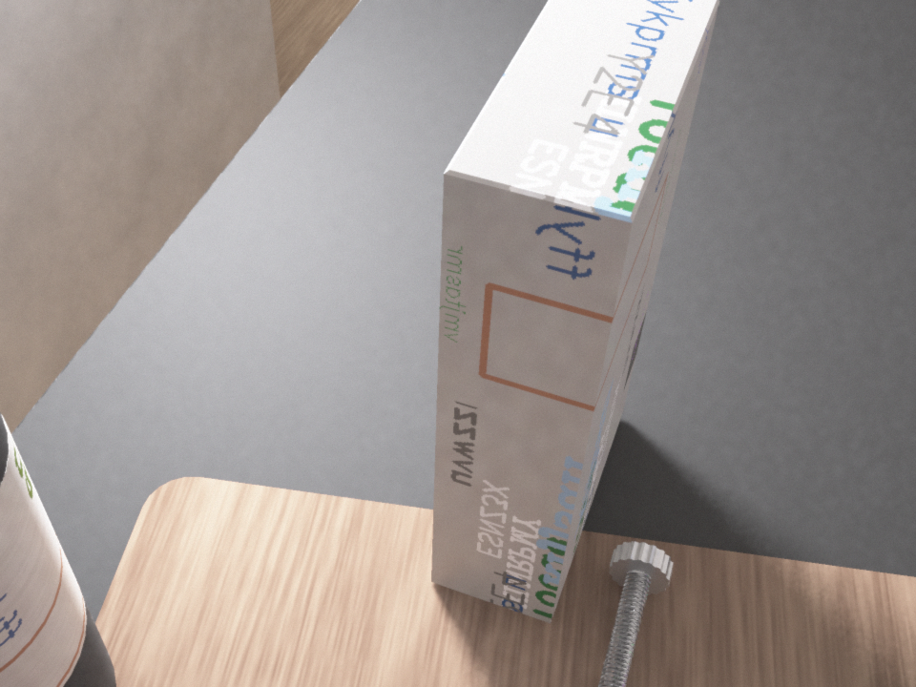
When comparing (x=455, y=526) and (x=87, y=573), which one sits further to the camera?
(x=87, y=573)

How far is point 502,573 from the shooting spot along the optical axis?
32.3cm

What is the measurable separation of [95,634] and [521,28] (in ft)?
1.279

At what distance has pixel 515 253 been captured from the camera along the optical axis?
22.9 cm

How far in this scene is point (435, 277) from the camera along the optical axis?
43.9 cm

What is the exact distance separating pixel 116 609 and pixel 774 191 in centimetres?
32.7

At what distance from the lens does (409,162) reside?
48.9 centimetres

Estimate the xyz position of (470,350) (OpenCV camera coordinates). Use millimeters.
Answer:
(3, 2, 256)

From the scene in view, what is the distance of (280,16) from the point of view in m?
1.921

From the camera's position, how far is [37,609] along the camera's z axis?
25.1 centimetres

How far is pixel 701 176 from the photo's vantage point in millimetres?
489

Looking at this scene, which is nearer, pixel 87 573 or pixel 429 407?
pixel 87 573

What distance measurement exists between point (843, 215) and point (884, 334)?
7.2 centimetres

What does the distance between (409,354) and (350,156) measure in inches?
4.86

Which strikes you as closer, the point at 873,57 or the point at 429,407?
the point at 429,407

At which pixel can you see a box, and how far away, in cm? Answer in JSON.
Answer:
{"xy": [552, 283], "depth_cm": 23.1}

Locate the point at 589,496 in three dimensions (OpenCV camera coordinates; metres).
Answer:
(0.041, 0.048, 0.339)

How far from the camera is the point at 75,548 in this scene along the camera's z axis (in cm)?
34.9
